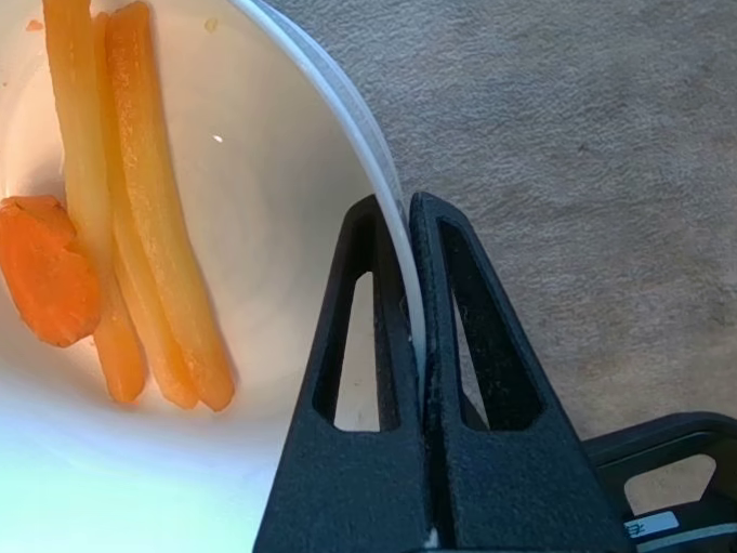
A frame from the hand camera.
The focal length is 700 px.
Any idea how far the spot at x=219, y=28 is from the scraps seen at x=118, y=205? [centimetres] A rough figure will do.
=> 4cm.
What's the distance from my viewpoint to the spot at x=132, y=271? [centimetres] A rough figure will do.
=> 13cm.
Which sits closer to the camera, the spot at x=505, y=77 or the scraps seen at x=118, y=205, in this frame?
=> The scraps seen at x=118, y=205.
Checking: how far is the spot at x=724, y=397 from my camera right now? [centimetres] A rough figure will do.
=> 80cm.
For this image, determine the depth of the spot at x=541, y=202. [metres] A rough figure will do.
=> 0.74m.
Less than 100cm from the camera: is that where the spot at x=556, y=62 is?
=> Yes.
